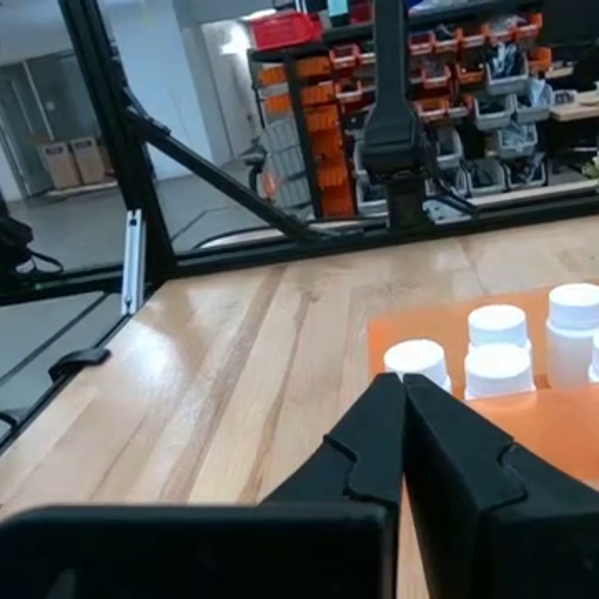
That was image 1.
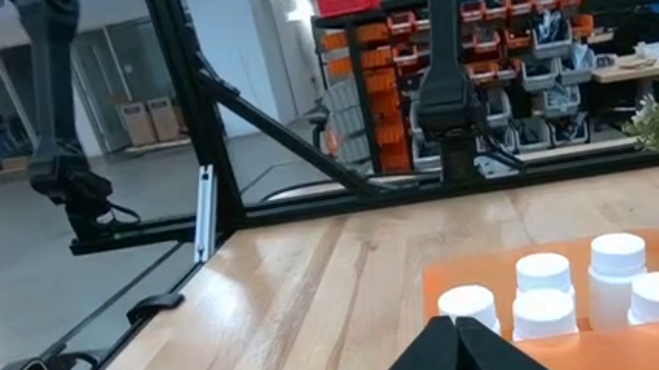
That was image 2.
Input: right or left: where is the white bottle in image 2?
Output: Right
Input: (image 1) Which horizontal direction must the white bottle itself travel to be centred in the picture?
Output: Left
